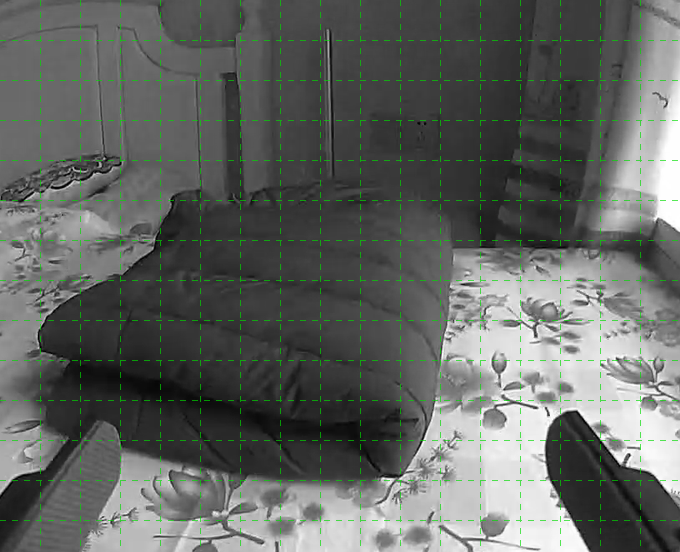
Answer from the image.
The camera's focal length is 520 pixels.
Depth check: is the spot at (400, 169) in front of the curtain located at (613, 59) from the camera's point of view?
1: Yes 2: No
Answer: 2
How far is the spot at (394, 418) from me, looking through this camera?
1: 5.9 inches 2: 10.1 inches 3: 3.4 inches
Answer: 2
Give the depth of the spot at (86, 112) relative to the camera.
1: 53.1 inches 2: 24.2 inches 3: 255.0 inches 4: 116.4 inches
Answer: 1
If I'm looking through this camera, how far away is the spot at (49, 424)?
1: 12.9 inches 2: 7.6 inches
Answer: 1
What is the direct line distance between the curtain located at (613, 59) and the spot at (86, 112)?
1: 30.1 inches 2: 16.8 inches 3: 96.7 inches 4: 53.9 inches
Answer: 4
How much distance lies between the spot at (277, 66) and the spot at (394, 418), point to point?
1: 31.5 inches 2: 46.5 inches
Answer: 2
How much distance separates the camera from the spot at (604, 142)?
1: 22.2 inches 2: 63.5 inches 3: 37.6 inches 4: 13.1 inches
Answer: 1
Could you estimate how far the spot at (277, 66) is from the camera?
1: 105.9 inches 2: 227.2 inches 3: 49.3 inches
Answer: 3
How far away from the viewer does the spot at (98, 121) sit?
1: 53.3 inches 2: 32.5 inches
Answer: 1
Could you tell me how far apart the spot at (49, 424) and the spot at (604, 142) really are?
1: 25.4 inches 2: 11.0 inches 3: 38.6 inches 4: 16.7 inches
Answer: 1
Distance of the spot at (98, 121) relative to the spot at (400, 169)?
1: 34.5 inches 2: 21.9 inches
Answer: 1
